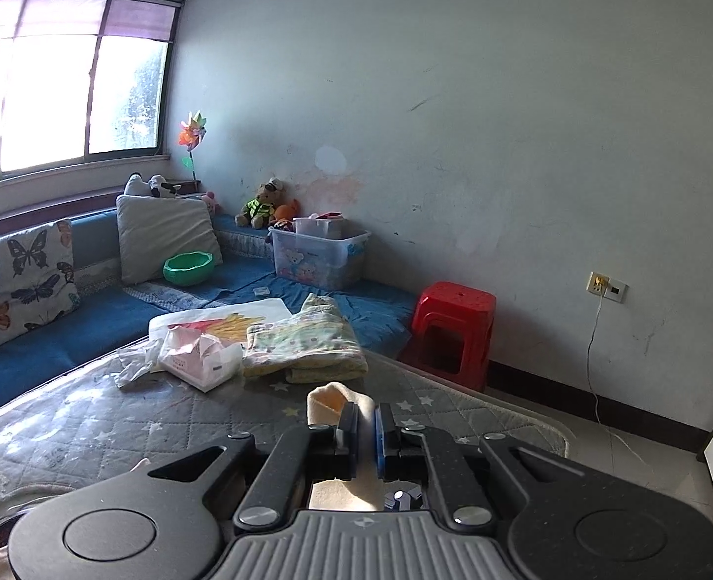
> please estimate depth for the surface at <451, 183>
(a) 3 feet
(b) 2 feet
(c) 5 feet
(c)
> please estimate depth for the surface at <152, 43>
(a) 61 feet
(b) 7 feet
(c) 29 feet
(d) 14 feet
(b)
> please estimate depth for the surface at <144, 170>
(a) 5 feet
(b) 3 feet
(c) 8 feet
(d) 12 feet
(c)
> please estimate depth for the surface at <77, 163>
(a) 4 feet
(b) 13 feet
(c) 6 feet
(d) 9 feet
(c)
> please estimate depth for the surface at <263, 262>
(a) 6 feet
(b) 3 feet
(a)
